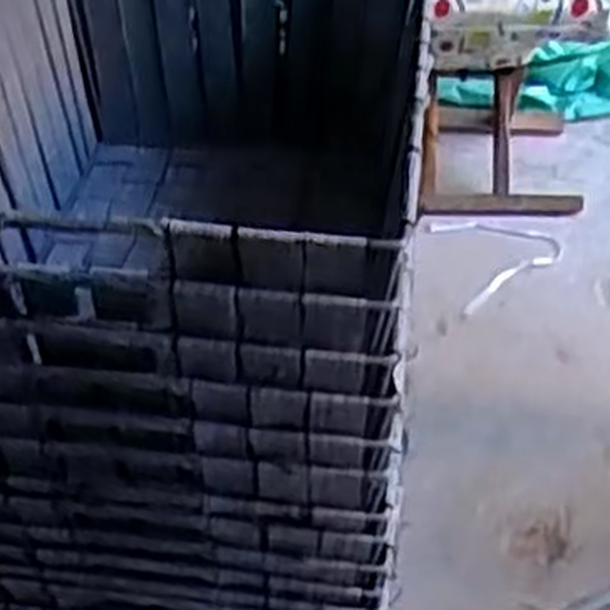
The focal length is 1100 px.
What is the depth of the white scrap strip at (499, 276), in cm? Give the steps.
Endpoints: (428, 233), (545, 233)
Actual size ~ 15.4 cm
Size in the image = 545 - 428 = 117 px
Depth = focal length * actual size / size in the image = 1100 * 15.4 / 117 = 144.8 cm
